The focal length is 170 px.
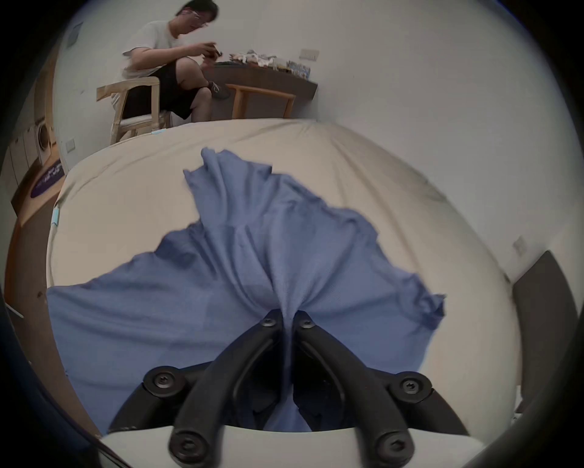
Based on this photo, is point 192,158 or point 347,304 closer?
point 347,304

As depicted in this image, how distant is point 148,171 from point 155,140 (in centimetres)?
17.3

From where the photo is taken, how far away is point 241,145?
36.5 centimetres

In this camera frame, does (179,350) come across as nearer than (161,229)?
Yes

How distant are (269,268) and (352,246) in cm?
11.9

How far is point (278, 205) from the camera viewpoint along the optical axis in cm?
22.9

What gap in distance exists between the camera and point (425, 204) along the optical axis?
52.8 centimetres

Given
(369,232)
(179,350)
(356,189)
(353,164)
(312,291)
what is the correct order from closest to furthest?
(179,350), (312,291), (369,232), (356,189), (353,164)

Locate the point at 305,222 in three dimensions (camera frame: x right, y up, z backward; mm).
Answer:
(18, 16, -226)

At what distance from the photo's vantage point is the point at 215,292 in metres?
0.142

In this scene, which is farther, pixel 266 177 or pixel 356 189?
pixel 356 189

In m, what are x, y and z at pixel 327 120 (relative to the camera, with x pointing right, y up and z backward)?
(0.273, 0.893, -1.141)

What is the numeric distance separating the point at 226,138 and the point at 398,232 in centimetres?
45.7

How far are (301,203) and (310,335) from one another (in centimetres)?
19.8

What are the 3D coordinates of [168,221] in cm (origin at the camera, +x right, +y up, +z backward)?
(-15.1, 1.6, -17.7)

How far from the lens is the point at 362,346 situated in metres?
0.150

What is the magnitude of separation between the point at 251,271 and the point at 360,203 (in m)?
0.268

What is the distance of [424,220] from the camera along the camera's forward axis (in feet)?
1.357

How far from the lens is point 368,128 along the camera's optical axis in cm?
99.4

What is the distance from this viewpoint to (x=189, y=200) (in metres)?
0.209

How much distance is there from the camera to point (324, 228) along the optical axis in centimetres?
23.1

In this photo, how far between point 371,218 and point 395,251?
79mm

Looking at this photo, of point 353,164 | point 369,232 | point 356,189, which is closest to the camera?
point 369,232
